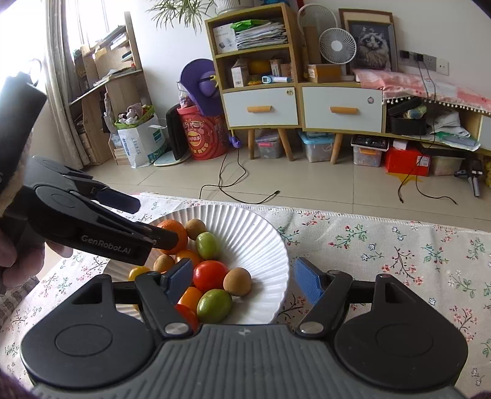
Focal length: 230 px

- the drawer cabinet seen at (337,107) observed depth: 34 inches
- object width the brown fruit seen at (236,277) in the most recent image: 1 inch
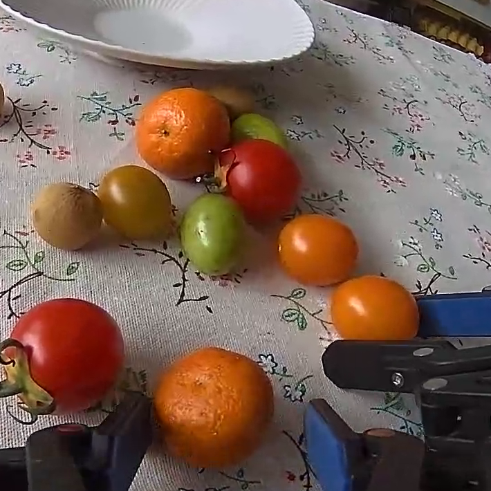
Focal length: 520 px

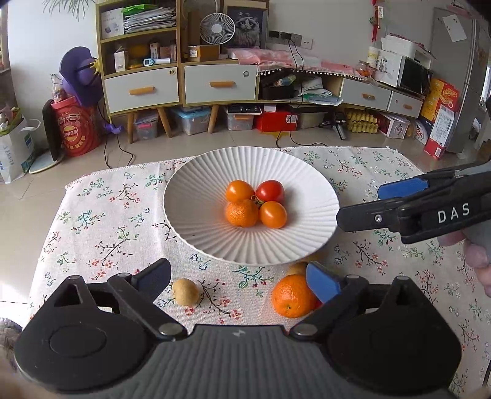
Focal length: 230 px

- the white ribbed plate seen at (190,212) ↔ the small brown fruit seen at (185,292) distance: 4 inches
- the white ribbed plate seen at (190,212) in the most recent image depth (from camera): 10 inches
